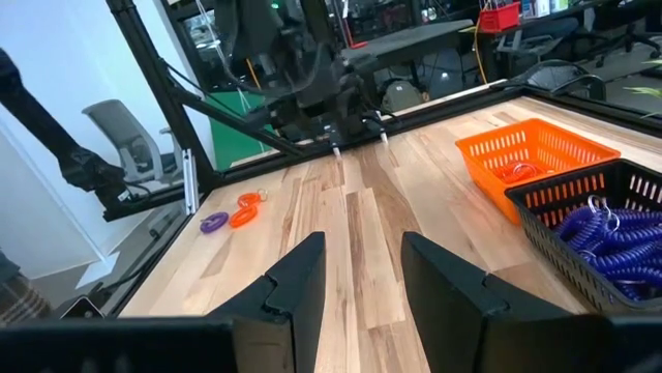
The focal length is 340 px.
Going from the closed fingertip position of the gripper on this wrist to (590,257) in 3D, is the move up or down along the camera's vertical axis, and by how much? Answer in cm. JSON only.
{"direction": "down", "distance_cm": 3.3}

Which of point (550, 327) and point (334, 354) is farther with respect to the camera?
point (334, 354)

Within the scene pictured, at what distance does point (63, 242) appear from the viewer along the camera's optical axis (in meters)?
2.656

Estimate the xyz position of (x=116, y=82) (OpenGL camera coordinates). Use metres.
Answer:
(-1.807, 0.871, -2.767)

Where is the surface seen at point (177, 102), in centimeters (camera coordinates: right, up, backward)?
(-32.0, 17.4, -68.2)

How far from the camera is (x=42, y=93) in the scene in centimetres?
231.9

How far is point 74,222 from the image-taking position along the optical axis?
2.542 m

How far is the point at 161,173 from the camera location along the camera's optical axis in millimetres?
2376

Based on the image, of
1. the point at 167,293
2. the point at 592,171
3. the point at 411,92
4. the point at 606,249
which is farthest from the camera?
the point at 411,92

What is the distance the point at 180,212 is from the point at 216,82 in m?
2.735

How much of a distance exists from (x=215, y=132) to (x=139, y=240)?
1.281m

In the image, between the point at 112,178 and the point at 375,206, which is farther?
the point at 112,178

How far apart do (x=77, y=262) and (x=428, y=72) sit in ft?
11.186

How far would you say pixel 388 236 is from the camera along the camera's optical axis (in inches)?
15.94

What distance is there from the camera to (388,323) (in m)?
0.291

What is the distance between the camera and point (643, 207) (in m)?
0.287

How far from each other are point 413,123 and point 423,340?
0.680m

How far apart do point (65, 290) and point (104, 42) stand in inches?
76.83

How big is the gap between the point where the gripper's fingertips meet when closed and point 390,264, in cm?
26.2

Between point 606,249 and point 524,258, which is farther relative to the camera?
point 524,258

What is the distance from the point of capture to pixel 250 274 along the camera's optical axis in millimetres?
427

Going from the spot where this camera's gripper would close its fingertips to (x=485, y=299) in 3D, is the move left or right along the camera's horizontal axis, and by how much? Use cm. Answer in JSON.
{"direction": "right", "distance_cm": 1.8}

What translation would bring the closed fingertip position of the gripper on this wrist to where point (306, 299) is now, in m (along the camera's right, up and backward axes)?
(-0.016, -0.005, 0.039)

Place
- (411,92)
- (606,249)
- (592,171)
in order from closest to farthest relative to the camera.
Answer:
(606,249)
(592,171)
(411,92)

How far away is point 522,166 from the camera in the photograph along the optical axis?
0.438 metres

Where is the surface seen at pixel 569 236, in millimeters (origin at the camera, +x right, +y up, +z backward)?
(202, -42, -289)

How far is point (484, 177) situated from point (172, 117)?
60.2cm
